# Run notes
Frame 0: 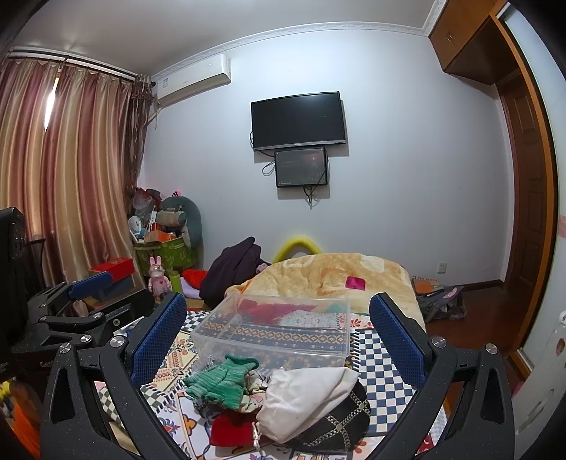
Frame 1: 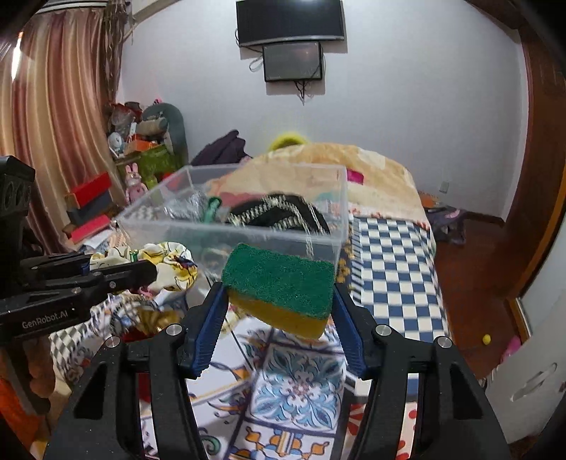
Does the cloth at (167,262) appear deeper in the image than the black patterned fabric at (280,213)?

No.

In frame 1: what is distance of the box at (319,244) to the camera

About 6.2 inches.

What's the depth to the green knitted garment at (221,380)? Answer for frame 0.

About 9.2 inches.

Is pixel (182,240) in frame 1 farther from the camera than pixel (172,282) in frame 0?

No.

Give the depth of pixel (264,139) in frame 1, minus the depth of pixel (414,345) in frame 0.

58.6 inches.

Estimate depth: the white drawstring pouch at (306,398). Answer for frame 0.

About 7.3 inches.

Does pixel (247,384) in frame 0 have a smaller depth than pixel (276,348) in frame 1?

No.

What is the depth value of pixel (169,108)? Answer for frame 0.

About 72.4 inches.

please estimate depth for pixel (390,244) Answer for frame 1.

About 9.8 inches.

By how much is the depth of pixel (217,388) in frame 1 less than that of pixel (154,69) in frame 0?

58.9 inches.

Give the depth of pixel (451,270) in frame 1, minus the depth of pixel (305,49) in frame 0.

-16.3 inches.

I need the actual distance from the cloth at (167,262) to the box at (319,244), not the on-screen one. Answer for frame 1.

About 4.7 inches.

